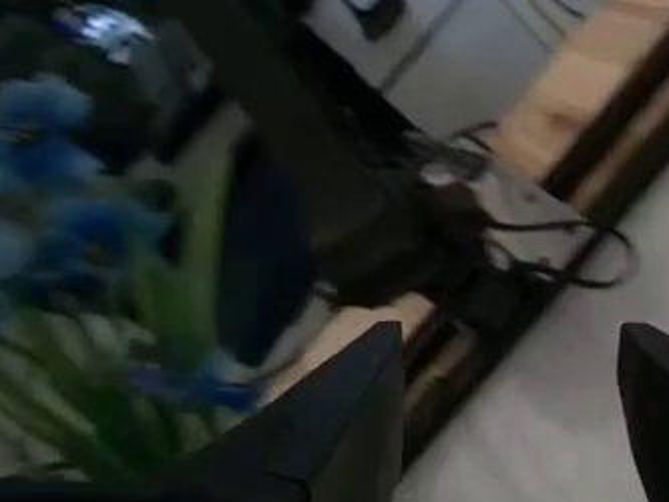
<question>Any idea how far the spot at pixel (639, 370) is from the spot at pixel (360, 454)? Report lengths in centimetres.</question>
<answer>4.4 cm</answer>
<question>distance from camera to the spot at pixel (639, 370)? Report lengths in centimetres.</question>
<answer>8.8 cm</answer>
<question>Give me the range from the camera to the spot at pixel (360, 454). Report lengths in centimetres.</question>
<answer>7.4 cm</answer>
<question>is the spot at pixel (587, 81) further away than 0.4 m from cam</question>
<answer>yes</answer>
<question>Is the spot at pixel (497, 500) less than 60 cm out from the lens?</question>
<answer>yes</answer>
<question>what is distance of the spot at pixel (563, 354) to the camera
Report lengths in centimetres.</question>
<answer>41.0 cm</answer>
